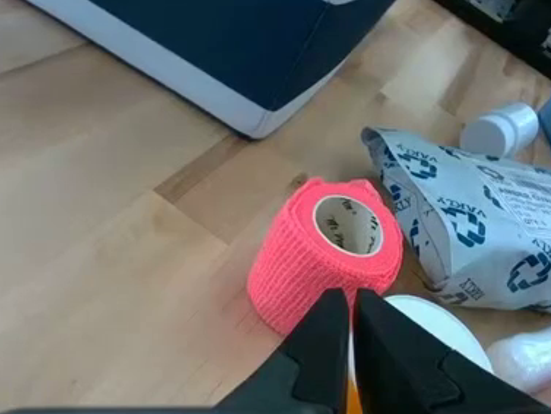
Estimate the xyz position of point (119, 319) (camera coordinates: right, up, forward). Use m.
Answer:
(-0.059, -0.043, 0.181)

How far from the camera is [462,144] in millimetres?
371

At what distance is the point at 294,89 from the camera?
263mm

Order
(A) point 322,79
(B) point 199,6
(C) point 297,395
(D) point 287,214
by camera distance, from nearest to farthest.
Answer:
(C) point 297,395 < (D) point 287,214 < (B) point 199,6 < (A) point 322,79

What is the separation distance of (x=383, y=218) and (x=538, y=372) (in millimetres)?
110

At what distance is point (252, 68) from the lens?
242 millimetres

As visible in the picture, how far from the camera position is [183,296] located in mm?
197

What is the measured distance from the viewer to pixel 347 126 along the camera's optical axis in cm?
33.3

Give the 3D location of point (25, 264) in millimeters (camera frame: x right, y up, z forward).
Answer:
(-93, -22, 182)

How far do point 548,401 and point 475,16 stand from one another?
544mm

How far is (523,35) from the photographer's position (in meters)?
0.616

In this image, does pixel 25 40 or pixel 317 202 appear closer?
pixel 317 202

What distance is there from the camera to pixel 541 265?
22.4cm

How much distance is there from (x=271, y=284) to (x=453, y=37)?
496mm

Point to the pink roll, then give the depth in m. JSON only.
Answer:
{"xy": [326, 252], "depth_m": 0.167}

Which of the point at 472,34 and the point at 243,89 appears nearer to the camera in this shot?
the point at 243,89

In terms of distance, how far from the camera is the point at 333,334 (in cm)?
7.9

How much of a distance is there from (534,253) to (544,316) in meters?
0.080
